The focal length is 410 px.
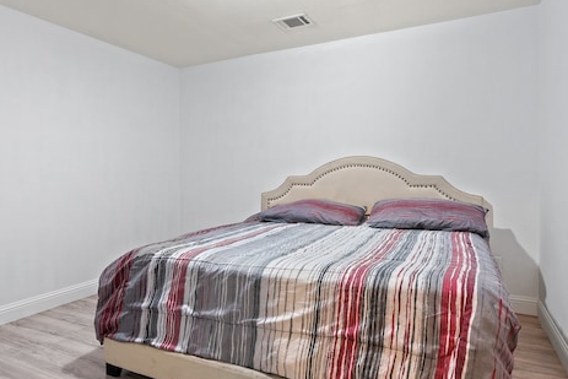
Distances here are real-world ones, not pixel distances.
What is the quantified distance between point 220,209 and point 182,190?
57cm

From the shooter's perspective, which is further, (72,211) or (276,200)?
(276,200)

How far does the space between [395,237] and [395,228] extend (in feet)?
1.22

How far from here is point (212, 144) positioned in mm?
4522

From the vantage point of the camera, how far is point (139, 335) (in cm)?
202

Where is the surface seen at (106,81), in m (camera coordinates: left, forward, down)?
(1.69, 3.72, -1.02)

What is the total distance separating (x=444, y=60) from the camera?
352 cm

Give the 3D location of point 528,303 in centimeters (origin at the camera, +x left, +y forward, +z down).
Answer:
(-184, 333, 86)

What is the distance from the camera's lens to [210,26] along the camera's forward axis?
11.2 ft

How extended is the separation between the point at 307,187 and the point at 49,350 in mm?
2508

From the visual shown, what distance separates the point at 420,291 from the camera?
156cm

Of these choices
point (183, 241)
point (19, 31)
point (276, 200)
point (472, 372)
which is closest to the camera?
point (472, 372)

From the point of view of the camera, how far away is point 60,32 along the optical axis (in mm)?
3272

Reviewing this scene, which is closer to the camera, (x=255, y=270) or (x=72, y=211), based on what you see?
(x=255, y=270)

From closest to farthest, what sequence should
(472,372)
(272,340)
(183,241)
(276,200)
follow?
(472,372)
(272,340)
(183,241)
(276,200)

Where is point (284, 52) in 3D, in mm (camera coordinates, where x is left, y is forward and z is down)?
(8, 4148, -1400)

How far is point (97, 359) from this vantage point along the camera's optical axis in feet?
7.62

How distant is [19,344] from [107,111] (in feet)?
6.98

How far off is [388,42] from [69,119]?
2872 millimetres

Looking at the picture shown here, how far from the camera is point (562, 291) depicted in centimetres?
255

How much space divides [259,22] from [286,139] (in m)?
1.21

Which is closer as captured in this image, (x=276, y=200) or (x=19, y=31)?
(x=19, y=31)

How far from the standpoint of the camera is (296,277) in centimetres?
175
